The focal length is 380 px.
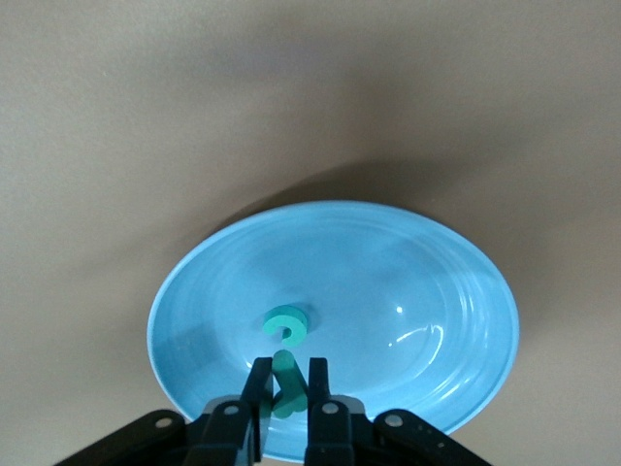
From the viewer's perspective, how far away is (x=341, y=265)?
193 mm

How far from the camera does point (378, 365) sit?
0.230m

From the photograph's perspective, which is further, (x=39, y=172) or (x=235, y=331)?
(x=235, y=331)

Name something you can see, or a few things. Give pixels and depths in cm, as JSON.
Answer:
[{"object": "blue plate", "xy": [428, 320], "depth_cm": 21.2}]

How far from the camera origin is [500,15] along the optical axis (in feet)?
0.468

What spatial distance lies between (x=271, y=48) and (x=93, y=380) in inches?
9.09

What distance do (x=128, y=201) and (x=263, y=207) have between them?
0.065m

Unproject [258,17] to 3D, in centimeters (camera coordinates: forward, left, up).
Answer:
(14.2, 2.1, 8.4)

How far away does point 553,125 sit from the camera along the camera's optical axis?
16.4cm

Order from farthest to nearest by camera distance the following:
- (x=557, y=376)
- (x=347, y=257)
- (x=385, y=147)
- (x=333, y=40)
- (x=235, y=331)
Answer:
(x=557, y=376) → (x=235, y=331) → (x=347, y=257) → (x=385, y=147) → (x=333, y=40)

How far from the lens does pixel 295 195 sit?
179 millimetres

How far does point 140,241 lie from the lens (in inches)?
7.51

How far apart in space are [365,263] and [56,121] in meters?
0.154

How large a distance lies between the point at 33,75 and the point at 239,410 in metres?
0.154

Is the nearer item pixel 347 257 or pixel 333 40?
pixel 333 40

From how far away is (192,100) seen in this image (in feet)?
0.515

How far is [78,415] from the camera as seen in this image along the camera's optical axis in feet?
0.858

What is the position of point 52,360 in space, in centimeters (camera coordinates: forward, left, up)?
(23.4, 16.4, -7.7)
